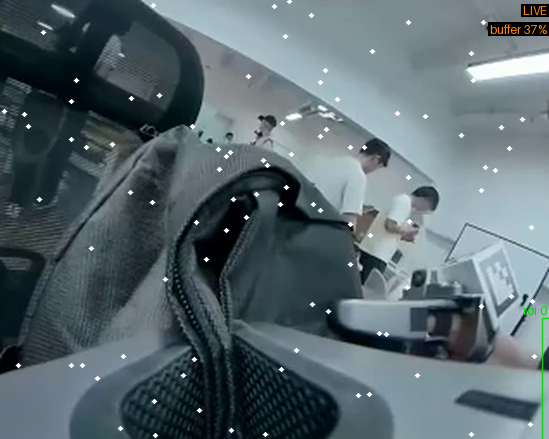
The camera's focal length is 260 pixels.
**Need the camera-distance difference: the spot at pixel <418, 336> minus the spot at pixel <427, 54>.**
-2.91 m

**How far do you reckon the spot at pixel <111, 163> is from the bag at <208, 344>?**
0.36 m

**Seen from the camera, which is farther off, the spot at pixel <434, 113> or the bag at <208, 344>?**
The spot at pixel <434, 113>

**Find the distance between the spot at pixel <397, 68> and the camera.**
3.27 m

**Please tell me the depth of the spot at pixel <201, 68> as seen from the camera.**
0.35 m

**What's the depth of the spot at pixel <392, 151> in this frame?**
3.65 m

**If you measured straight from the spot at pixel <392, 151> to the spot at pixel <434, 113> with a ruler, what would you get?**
0.95 m

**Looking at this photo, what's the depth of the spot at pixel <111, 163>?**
0.33 m

